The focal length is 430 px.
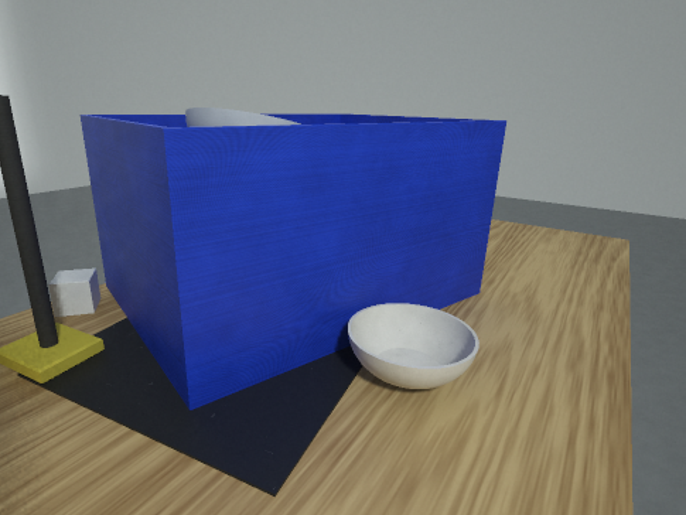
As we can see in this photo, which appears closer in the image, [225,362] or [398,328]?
[225,362]

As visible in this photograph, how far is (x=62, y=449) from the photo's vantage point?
295 mm

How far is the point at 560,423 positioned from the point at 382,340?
0.16 meters

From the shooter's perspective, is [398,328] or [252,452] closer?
[252,452]

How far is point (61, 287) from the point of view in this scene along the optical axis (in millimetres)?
462

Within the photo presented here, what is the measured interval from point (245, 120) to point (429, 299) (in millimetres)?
289

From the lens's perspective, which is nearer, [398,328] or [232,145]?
[232,145]

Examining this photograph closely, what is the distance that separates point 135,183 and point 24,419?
206 mm

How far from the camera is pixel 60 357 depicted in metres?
0.37

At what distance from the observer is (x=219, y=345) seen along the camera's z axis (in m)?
0.34

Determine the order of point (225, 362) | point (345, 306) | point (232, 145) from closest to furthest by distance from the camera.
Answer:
point (232, 145)
point (225, 362)
point (345, 306)

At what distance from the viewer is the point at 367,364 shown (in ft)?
1.20

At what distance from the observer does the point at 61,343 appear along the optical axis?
39.1 cm

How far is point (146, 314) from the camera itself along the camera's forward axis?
397 millimetres

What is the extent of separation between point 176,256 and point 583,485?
0.32 m

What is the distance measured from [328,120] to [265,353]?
0.46 meters

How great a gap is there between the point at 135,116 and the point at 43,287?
24.9 centimetres

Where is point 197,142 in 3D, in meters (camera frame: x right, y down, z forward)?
(-0.099, -0.078, 0.280)

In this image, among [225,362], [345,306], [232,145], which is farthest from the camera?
[345,306]

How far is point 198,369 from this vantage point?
0.33 metres

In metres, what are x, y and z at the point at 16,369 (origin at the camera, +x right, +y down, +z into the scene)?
(-0.297, 0.102, 0.366)

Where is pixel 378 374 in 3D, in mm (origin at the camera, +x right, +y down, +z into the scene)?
(29, 98, 363)

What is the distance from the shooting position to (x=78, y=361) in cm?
38.4
